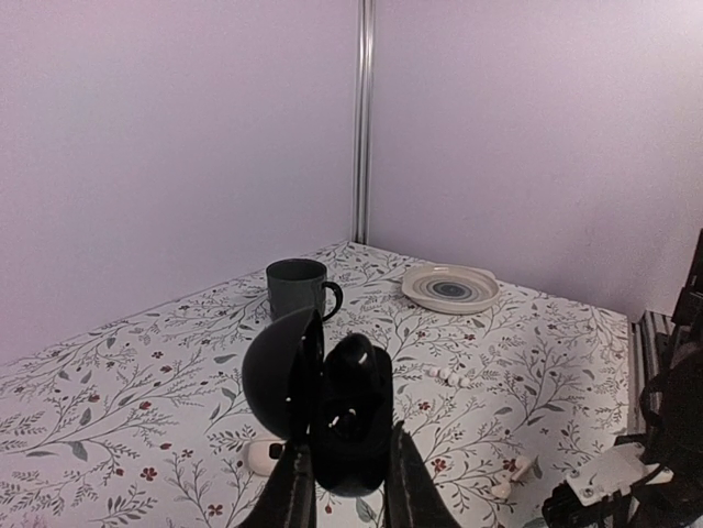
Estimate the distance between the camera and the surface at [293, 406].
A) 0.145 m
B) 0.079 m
B)

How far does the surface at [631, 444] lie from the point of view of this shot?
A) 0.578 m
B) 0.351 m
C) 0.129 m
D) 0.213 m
D)

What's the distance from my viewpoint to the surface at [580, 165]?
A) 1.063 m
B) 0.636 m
B)

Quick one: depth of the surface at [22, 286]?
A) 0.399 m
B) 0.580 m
A)

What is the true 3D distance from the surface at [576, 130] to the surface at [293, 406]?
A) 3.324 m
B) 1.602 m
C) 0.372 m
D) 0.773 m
D)

